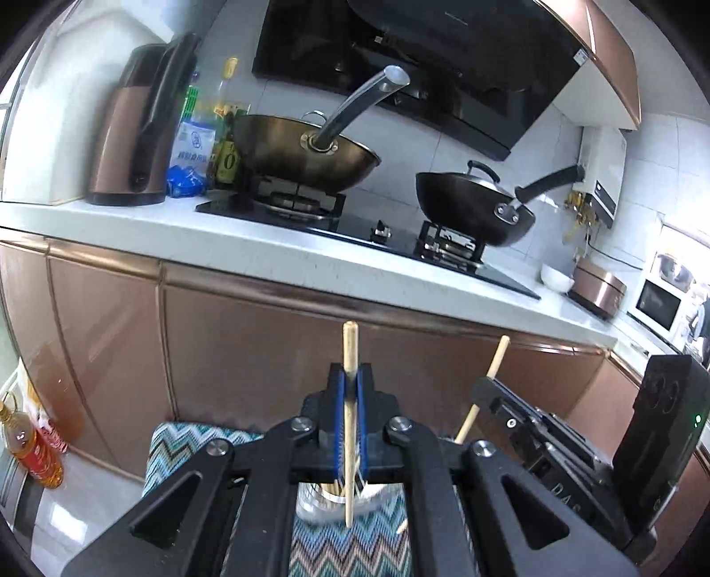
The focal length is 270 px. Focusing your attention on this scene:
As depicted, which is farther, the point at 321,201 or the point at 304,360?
the point at 321,201

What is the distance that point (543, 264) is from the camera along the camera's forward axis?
101.6cm

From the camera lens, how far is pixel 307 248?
0.980 ft

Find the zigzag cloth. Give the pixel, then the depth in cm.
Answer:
(186,444), 33.9 cm

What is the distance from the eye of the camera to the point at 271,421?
0.418 meters

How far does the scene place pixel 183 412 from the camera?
38.3 centimetres

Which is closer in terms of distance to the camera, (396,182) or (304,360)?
(304,360)

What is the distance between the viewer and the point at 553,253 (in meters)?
1.062

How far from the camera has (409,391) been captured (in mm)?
434

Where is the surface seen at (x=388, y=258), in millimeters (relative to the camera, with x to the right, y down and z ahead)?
(51, -56, 377)

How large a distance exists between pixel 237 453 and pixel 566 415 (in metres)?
1.099

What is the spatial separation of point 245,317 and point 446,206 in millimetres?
463

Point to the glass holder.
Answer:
[330, 499]

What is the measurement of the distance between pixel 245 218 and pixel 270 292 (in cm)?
12.5

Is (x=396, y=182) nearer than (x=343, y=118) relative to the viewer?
No

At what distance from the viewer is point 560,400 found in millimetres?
618

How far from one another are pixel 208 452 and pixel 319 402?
4.4 centimetres

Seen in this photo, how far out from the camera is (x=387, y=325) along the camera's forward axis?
14.29 inches

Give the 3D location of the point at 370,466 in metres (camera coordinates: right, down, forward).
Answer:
(0.005, 0.048, 0.068)
